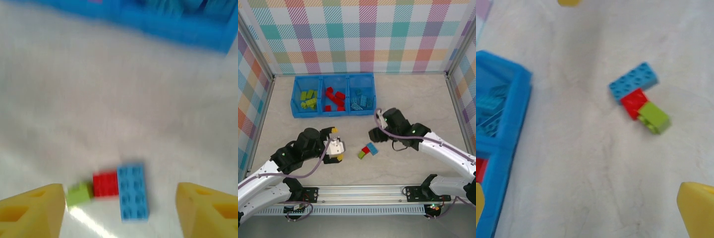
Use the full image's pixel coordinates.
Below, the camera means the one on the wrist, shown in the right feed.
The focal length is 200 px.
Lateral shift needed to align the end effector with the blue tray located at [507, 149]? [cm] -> Left 12 cm.
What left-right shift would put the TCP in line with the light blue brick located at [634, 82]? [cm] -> Right 8 cm.
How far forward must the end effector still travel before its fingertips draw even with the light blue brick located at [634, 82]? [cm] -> 20 cm.
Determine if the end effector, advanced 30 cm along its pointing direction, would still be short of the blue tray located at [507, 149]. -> No.
